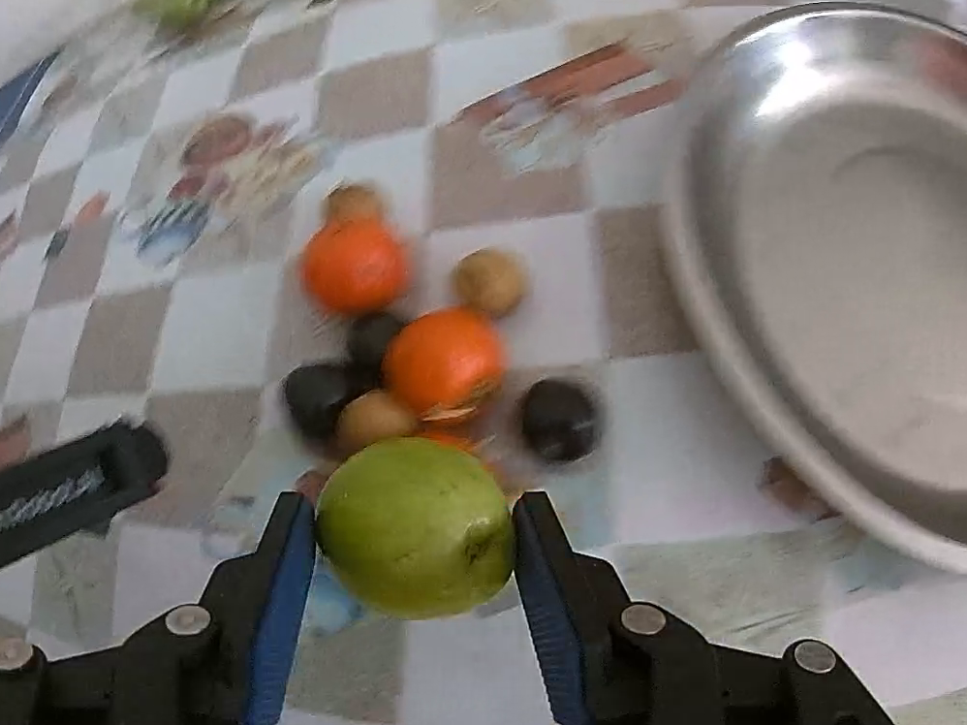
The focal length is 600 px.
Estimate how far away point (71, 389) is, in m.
0.28
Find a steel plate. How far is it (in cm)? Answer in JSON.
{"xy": [913, 269], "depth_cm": 16.0}
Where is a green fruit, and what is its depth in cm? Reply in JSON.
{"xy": [412, 514], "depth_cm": 10.6}
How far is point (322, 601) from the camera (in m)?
0.19
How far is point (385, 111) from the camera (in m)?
0.28
